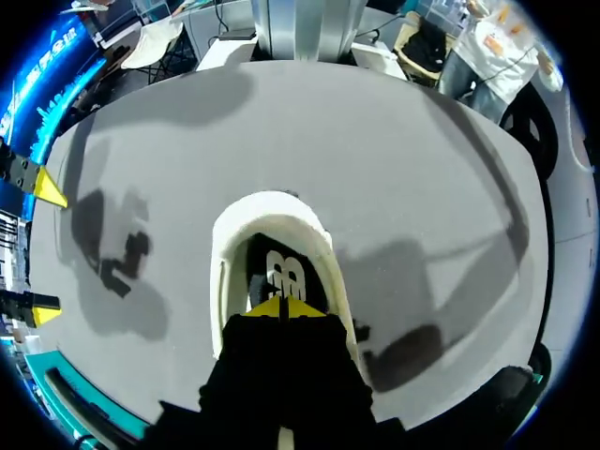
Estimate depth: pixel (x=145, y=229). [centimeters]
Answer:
~18.9 cm.
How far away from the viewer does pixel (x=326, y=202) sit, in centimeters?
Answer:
~19.8 cm.
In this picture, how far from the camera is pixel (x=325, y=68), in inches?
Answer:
~9.4 in.
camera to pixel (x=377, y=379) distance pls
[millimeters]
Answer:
~160 mm.
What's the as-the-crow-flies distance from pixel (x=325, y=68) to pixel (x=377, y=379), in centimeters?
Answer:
~43.2 cm.
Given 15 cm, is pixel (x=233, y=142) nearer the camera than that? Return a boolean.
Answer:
False
